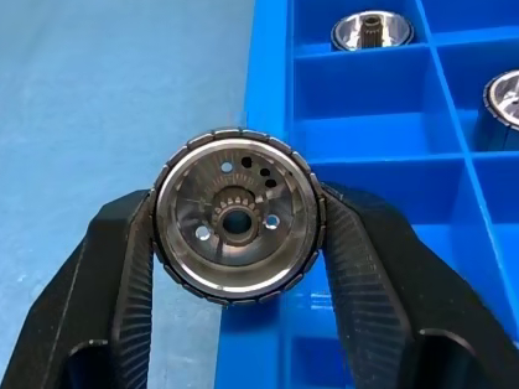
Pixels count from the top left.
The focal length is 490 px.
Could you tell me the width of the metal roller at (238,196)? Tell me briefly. Around 3.6 centimeters across.
